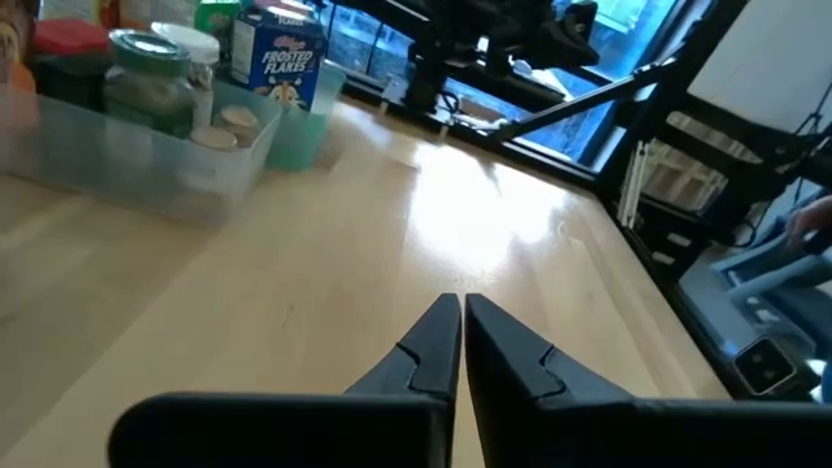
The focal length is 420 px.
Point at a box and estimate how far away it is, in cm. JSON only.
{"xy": [278, 47], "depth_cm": 38.0}
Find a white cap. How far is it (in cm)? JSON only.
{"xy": [200, 43], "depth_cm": 30.1}
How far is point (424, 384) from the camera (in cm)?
6.1
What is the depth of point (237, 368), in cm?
22.9
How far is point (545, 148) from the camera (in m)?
0.802
